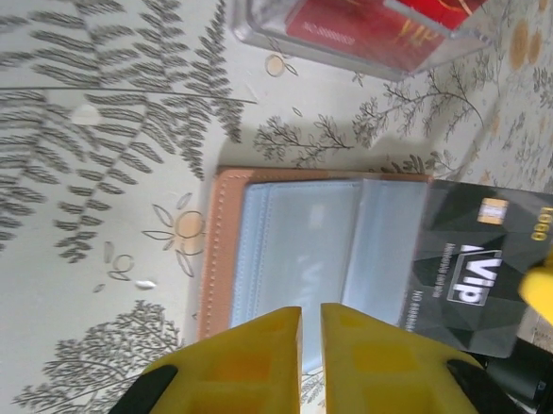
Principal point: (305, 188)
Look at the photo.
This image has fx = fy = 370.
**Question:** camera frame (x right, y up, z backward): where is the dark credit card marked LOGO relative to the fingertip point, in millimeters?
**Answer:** (73, 0, -66)

